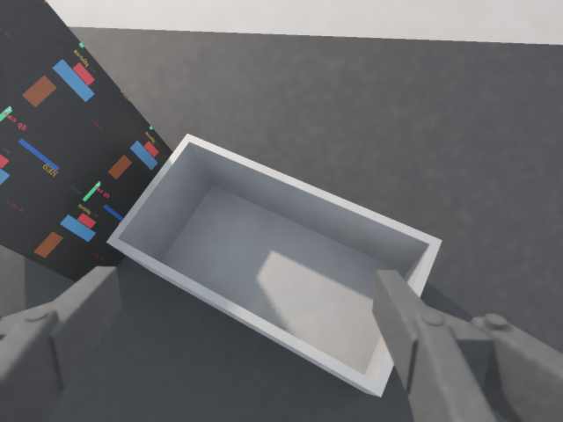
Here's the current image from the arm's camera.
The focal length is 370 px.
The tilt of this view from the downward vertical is 25°.
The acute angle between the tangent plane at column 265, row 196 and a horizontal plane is 90°.
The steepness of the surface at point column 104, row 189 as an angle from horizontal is 74°.
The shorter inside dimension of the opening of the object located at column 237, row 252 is 3.6 inches.
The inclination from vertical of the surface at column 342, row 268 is 90°.
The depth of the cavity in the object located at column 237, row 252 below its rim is 2.8 inches.
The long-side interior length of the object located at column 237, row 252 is 7.5 inches.
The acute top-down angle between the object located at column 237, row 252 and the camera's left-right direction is 28°.
